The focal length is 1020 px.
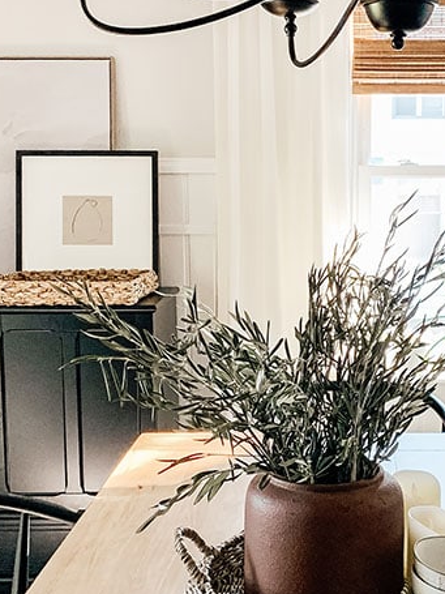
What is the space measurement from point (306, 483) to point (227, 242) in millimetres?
2196

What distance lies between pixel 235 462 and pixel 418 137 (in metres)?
2.51

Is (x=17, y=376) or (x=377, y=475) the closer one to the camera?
(x=377, y=475)

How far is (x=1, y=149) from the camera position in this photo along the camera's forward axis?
3542 mm

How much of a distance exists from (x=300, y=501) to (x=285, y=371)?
6.3 inches

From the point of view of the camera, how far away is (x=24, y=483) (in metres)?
3.26

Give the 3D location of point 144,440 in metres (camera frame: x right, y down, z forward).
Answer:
(-0.18, 0.33, 2.38)

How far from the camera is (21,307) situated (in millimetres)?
3200

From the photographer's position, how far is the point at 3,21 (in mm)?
3527

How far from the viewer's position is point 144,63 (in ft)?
11.5

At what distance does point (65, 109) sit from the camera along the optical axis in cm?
351

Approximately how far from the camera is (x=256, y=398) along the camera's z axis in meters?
1.21

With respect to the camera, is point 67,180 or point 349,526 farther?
point 67,180

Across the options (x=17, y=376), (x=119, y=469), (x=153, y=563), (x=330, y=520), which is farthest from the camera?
(x=17, y=376)

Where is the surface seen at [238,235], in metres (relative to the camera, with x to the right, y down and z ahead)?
(0.05, -0.20, 3.37)

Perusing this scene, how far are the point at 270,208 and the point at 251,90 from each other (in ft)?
1.26

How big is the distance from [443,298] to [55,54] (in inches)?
62.0

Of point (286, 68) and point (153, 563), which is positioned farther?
point (286, 68)

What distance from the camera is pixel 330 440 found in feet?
4.04

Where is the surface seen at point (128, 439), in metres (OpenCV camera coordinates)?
(-0.29, 0.44, 3.17)

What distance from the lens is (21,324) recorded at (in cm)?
321

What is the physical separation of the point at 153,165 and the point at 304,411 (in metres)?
2.33

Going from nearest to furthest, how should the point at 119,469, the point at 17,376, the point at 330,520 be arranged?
1. the point at 330,520
2. the point at 119,469
3. the point at 17,376
